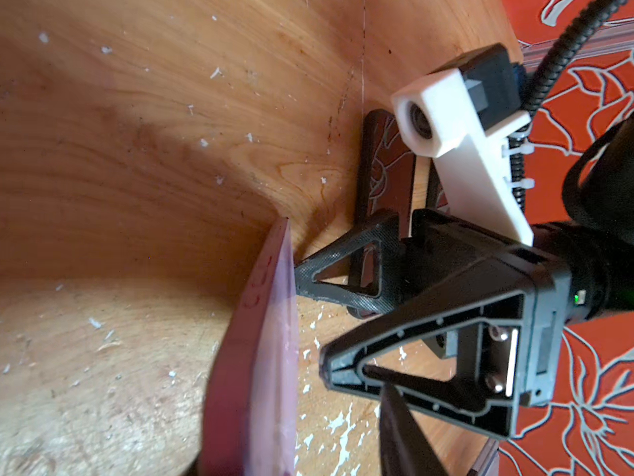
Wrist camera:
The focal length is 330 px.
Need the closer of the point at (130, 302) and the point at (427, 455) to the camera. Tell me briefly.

The nearer one is the point at (427, 455).

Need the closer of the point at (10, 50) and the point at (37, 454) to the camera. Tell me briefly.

The nearer one is the point at (10, 50).

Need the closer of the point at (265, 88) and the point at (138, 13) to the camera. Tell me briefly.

The nearer one is the point at (138, 13).

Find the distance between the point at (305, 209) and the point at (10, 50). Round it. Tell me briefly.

Just about 15 centimetres.

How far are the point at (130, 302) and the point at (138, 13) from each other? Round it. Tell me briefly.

Close to 11 centimetres.

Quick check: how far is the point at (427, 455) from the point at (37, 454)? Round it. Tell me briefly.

Somewhere around 13 centimetres.

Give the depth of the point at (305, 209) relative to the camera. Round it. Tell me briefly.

About 21 centimetres.

